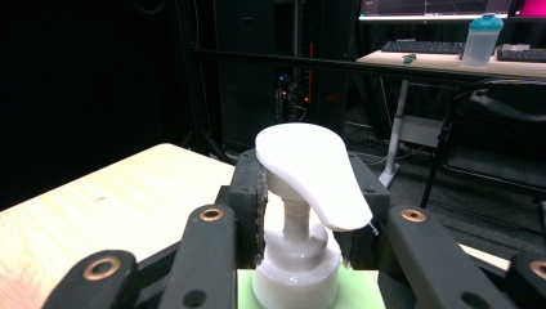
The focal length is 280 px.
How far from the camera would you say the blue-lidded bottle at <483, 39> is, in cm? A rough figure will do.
90 cm

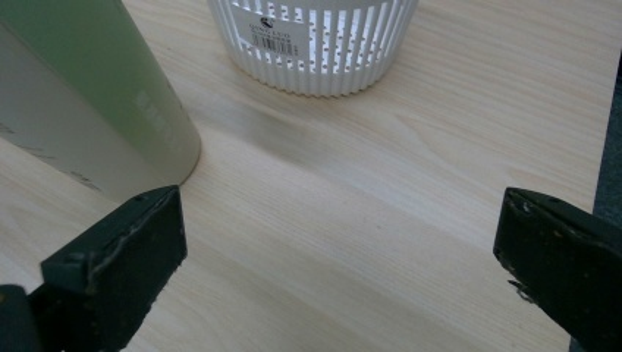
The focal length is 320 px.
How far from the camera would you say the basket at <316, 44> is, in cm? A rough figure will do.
20 cm

